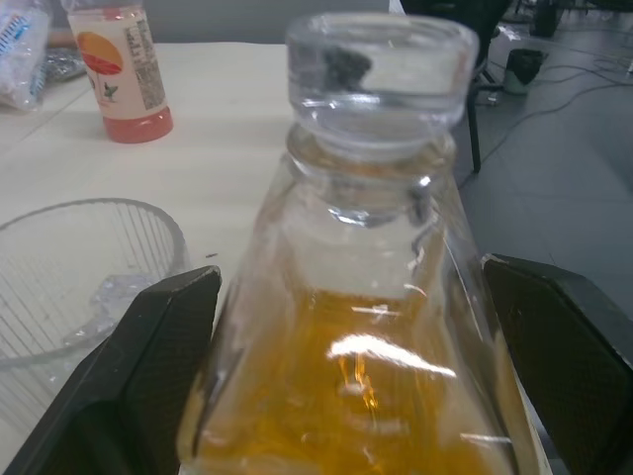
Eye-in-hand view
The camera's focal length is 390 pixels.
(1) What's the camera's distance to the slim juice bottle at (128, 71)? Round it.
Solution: 0.34 meters or so.
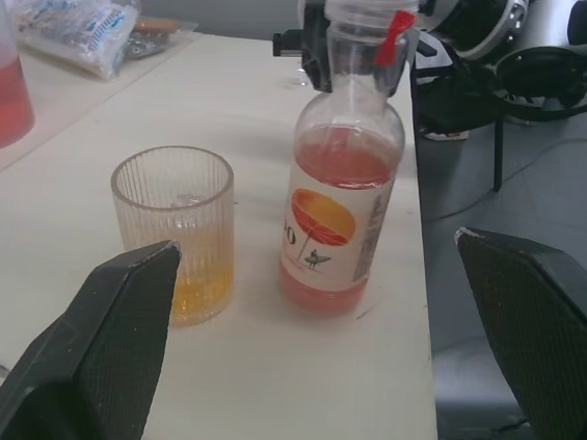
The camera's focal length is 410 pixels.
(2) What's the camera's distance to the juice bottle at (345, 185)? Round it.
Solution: 0.21 meters or so.
